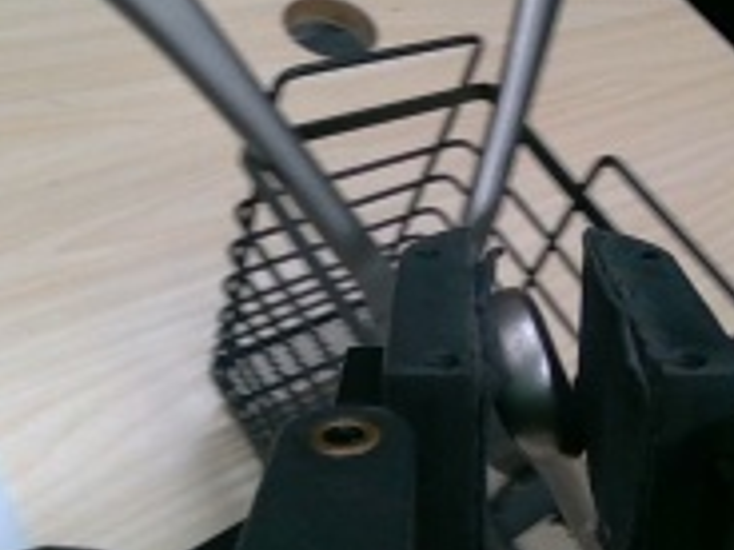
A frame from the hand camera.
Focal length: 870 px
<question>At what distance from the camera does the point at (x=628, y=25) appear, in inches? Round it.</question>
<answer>About 20 in</answer>
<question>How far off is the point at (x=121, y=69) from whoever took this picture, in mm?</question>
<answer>About 399 mm</answer>
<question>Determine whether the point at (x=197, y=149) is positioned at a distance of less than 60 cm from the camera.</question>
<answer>Yes</answer>
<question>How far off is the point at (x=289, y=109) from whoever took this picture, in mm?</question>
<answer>About 405 mm</answer>
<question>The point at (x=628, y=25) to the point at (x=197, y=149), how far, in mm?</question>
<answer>About 279 mm</answer>
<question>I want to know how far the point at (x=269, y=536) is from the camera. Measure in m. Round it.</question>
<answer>About 0.06 m</answer>
